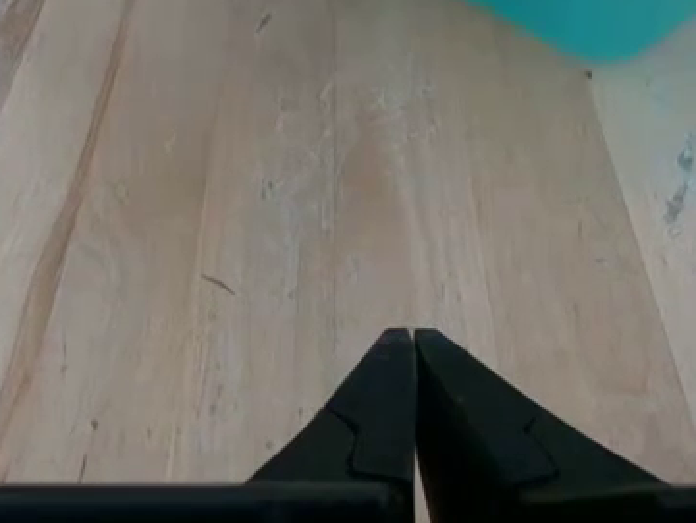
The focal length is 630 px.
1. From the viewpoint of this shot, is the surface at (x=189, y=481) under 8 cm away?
no
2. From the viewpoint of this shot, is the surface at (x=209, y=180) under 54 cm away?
yes
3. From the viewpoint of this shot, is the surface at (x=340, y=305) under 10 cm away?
no
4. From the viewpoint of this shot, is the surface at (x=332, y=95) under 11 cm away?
no
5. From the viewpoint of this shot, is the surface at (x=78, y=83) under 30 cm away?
yes
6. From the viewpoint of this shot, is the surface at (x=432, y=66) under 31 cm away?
yes
